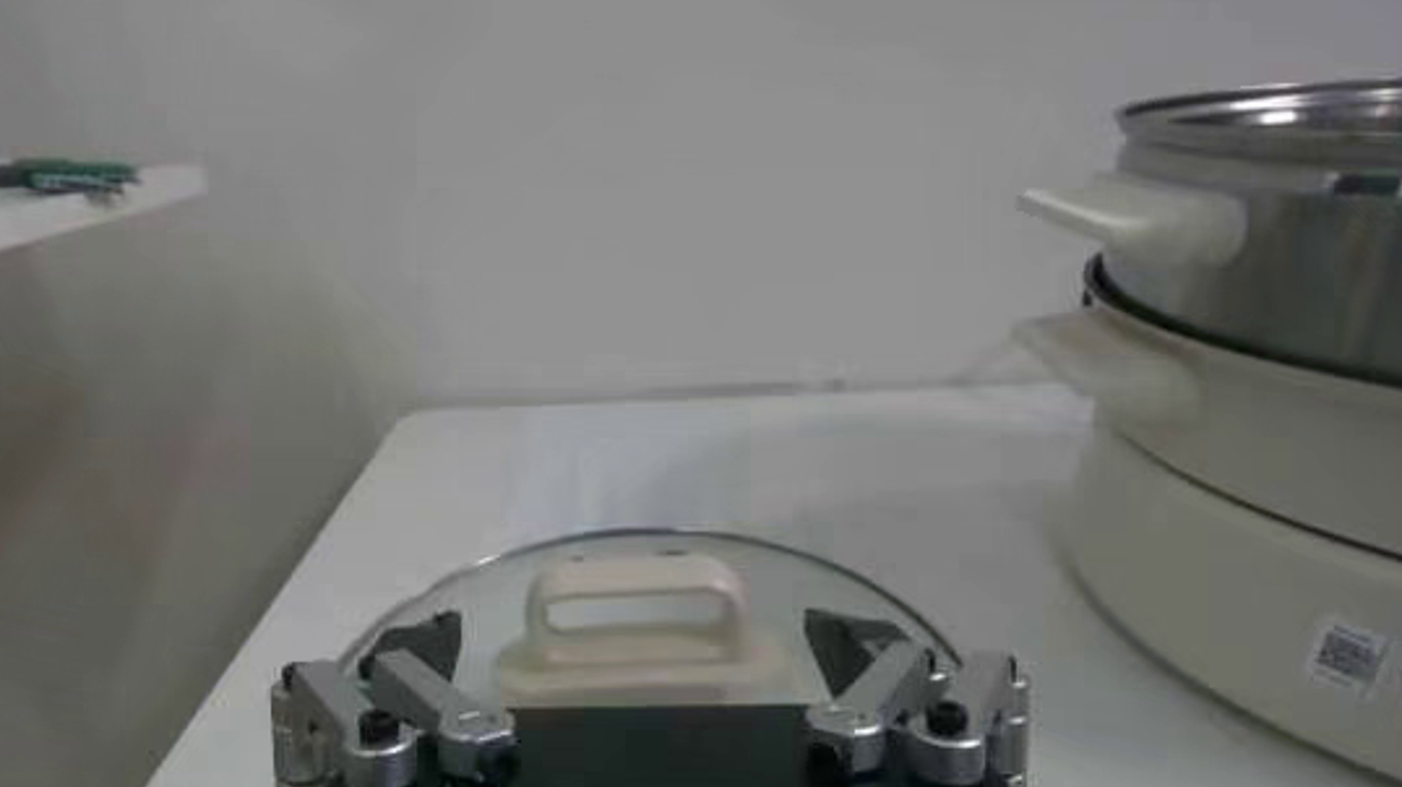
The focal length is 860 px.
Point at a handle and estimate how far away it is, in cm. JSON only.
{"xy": [1171, 225], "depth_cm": 29.2}
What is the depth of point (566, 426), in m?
0.65
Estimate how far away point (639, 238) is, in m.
0.66
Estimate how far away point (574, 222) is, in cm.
65.6
